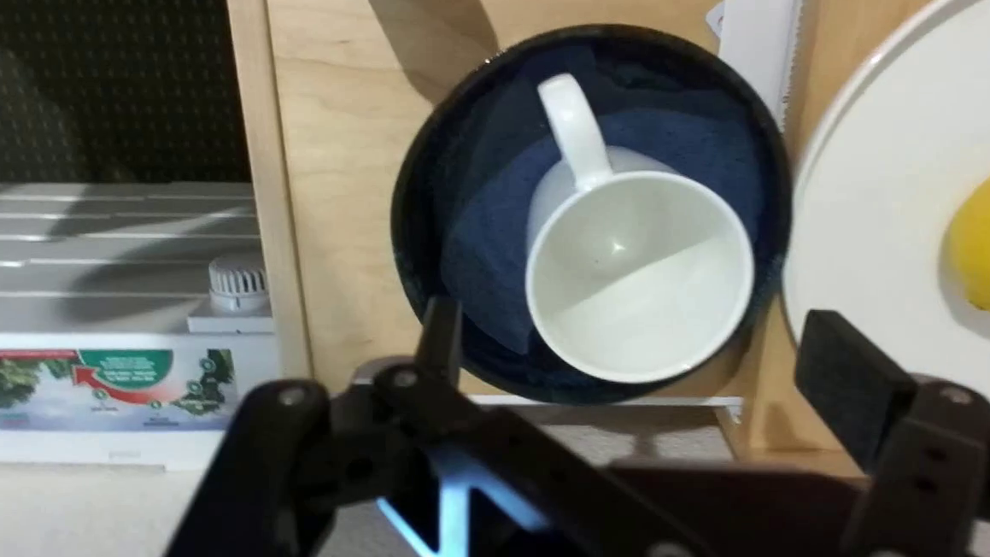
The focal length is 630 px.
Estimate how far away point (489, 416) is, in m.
0.096
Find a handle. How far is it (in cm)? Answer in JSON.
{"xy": [574, 124], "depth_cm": 25.9}
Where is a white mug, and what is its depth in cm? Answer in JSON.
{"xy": [638, 243], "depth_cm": 33.2}
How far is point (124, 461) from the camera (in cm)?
52.7
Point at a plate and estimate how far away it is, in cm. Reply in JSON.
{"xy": [950, 107], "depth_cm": 29.0}
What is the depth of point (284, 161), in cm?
35.1
